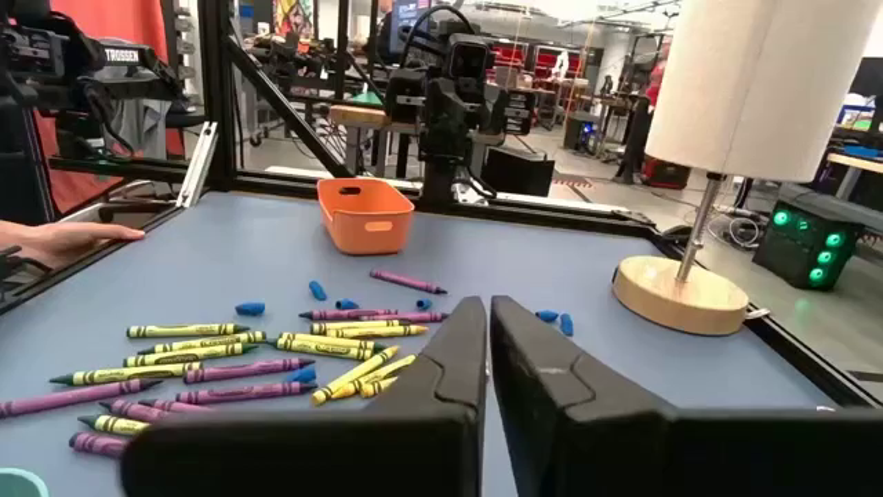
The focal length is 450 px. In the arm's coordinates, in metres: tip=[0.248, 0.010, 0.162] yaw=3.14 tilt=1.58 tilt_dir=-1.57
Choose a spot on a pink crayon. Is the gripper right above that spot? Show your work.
Pink crayon: pixel (97, 443)
Spot straight below the gripper: below the picture
Offset right in the picture ≈ -0.191 m
Offset up in the picture ≈ 0.106 m
Picture right, in the arm's axes = (cos(yaw), sin(yaw)) = (cos(3.14), sin(3.14)) = (-1.000, 0.002)
Picture up, in the arm's axes = (-sin(yaw), cos(yaw)) = (-0.002, -1.000)
Move = offset right · picture right + offset up · picture up = -0.191 · (-1.000, 0.002) + 0.106 · (-0.002, -1.000) = (0.191, -0.106) m
Target = tip + move = (0.248, 0.010) + (0.191, -0.106) = (0.439, -0.096) m
Distance to move = √(0.191² + (-0.106)²) = 0.218 m
Lined up (within 0.02 m)? 0.218 ≥ 0.02, so no
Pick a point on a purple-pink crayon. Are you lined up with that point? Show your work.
Purple-pink crayon: pixel (268, 391)
Spot straight below the gripper: below the picture
Offset right in the picture ≈ -0.113 m
Offset up in the picture ≈ 0.164 m
Picture right, in the arm's axes = (cos(yaw), sin(yaw)) = (cos(3.14), sin(3.14)) = (-1.000, 0.002)
Picture up, in the arm's axes = (-sin(yaw), cos(yaw)) = (-0.002, -1.000)
Move = offset right · picture right + offset up · picture up = -0.113 · (-1.000, 0.002) + 0.164 · (-0.002, -1.000) = (0.113, -0.164) m
Target = tip + move = (0.248, 0.010) + (0.113, -0.164) = (0.361, -0.154) m
Distance to move = √(0.113² + (-0.164)²) = 0.199 m
Lined up (within 0.02 m)? 0.199 ≥ 0.02, so no
